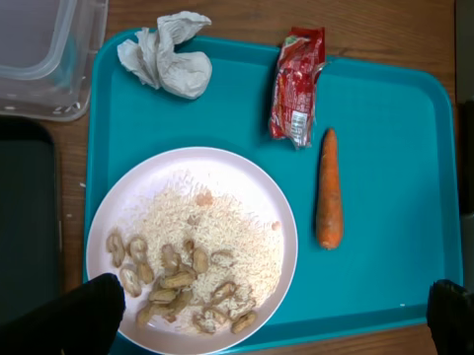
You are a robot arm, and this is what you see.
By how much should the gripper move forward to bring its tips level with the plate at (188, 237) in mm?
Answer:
171 millimetres.
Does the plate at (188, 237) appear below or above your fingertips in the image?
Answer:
Above.
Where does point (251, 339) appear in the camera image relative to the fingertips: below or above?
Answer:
Below.
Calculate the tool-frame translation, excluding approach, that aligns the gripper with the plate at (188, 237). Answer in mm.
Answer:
Left: 81 millimetres and down: 107 millimetres.
